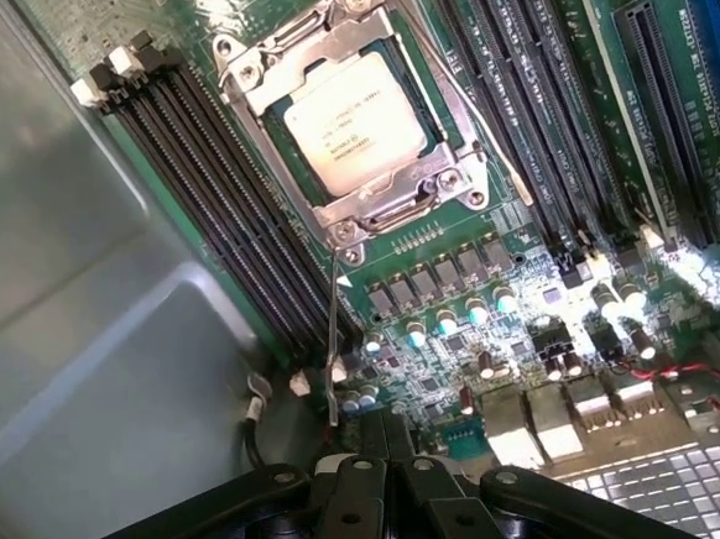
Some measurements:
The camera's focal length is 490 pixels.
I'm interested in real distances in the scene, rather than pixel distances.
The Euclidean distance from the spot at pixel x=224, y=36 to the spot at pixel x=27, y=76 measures 75 millimeters.
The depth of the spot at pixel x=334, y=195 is 192 millimeters.
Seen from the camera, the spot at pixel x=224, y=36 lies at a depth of 177 millimeters.
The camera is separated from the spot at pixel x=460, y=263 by 202 millimeters.
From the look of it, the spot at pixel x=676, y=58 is 164 millimeters from the camera.
